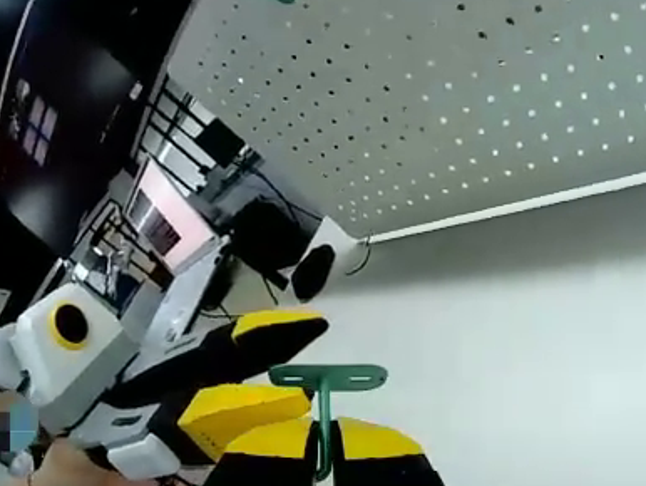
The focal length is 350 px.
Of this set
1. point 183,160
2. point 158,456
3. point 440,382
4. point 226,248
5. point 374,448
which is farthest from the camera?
point 183,160

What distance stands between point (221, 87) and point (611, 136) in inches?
16.02

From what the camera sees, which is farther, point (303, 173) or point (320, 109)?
point (303, 173)

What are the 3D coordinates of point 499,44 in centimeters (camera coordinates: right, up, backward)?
(13.1, 14.8, -21.0)

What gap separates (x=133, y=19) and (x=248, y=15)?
370.0 cm

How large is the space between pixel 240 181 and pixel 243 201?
8.62 inches

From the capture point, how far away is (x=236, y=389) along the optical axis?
0.12 m

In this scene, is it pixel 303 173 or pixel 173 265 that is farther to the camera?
pixel 173 265

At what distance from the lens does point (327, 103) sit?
339 mm

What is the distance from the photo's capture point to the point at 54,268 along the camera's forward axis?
177.78 inches

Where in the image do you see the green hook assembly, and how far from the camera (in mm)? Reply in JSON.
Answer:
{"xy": [327, 381], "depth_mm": 122}

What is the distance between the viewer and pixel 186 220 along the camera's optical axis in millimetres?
721

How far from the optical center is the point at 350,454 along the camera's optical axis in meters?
0.08

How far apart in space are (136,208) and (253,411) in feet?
2.79

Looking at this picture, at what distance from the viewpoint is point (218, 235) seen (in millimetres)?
707

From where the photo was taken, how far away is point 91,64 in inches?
18.18

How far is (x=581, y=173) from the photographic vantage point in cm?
25.5

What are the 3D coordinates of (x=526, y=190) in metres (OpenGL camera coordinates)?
(0.201, 0.053, -0.306)
